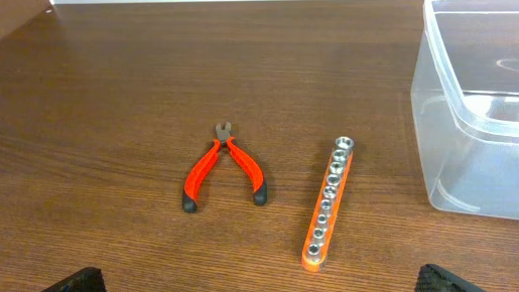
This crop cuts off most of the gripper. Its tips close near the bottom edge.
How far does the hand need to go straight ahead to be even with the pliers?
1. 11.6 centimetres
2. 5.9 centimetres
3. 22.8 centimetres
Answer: 3.
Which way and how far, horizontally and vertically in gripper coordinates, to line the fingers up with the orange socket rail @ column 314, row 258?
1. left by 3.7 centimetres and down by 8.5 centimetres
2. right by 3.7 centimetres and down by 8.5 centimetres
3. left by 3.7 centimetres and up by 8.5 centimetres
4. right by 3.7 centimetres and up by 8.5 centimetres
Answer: 2.
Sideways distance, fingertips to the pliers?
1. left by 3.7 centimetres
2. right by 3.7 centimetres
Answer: 1.
